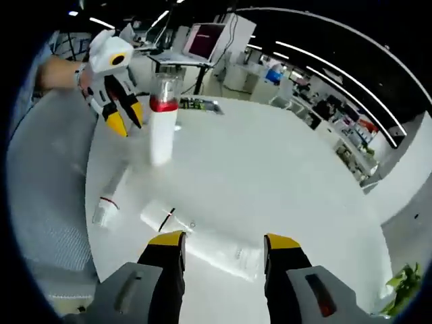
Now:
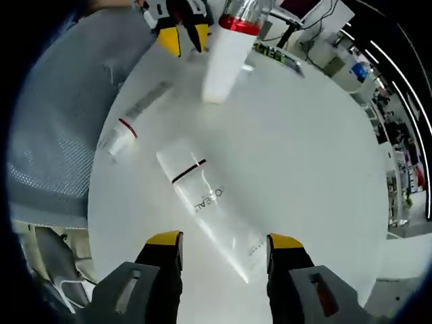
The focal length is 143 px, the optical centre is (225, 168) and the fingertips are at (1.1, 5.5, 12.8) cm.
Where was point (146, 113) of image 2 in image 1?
[119, 187]
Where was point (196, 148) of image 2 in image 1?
[165, 202]
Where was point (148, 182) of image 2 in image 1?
[142, 237]
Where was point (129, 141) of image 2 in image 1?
[114, 212]
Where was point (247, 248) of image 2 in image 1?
[234, 255]
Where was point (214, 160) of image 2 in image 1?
[182, 207]
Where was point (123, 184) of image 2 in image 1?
[123, 245]
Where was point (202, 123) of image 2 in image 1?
[162, 182]
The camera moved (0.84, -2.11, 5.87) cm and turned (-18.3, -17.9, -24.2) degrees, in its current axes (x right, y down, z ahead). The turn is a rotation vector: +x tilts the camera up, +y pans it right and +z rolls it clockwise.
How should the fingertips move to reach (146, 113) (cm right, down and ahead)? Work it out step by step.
In image 1: (119, 187)
Lens distortion: too large to triangulate
Depth by eye: about 13.6 cm
Right of the camera: about -9.0 cm
Down from the camera: about -6.4 cm
From the fingertips = (right, down, depth) - fingertips = (-9.0, -6.4, 13.6) - (1.1, 5.5, 12.8) = (-10.1, -11.9, 0.8) cm
Is that point where the fingertips would close? no
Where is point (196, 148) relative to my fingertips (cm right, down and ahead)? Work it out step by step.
In image 1: (165, 202)
Lens distortion: too large to triangulate
Depth by eye: about 16.7 cm
Right of the camera = (x - centre x) * depth / focal length = (196 - 225) * 16.7 / 143 = -3.4 cm
Down from the camera = (y - centre y) * depth / focal length = (148 - 168) * 16.7 / 143 = -2.3 cm
From the fingertips = (right, down, depth) - fingertips = (-3.4, -2.3, 16.7) - (1.1, 5.5, 12.8) = (-4.5, -7.8, 3.9) cm
Is that point where the fingertips would close? no
